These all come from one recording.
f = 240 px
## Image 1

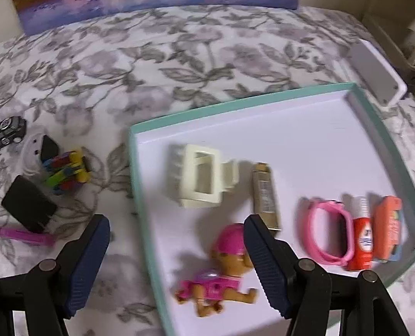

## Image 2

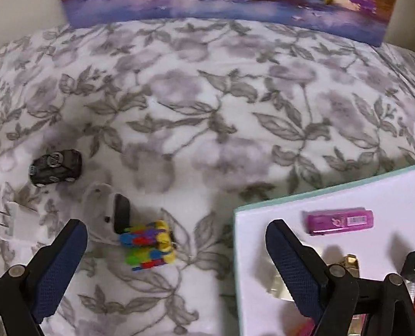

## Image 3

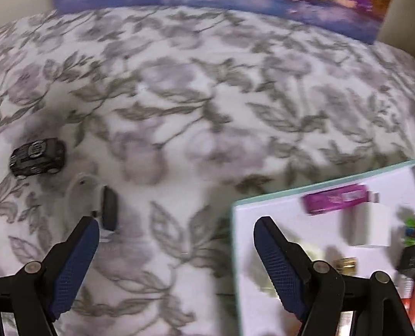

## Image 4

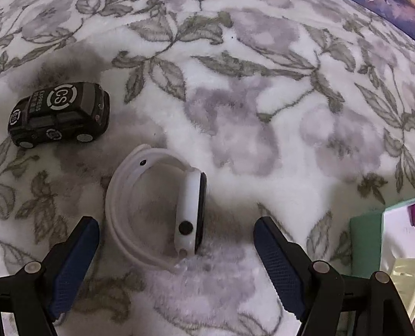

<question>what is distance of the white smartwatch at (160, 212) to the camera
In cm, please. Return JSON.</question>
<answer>{"answer_cm": 12.1}</answer>
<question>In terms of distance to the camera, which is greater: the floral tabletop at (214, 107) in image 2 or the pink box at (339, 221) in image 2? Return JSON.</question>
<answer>{"answer": "floral tabletop"}</answer>
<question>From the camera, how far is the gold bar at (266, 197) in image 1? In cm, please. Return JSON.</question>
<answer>{"answer_cm": 17.5}</answer>
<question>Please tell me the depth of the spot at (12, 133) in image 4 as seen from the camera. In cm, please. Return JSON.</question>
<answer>{"answer_cm": 10.9}</answer>
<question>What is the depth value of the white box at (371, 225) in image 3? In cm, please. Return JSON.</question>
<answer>{"answer_cm": 18.1}</answer>
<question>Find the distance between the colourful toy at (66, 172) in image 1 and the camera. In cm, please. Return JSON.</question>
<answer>{"answer_cm": 19.1}</answer>
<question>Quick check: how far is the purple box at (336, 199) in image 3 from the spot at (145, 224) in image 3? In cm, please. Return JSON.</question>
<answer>{"answer_cm": 17.8}</answer>
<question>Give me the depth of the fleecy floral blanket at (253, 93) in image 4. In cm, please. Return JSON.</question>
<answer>{"answer_cm": 14.8}</answer>
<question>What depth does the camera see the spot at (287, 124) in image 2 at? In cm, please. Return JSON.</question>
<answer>{"answer_cm": 25.3}</answer>
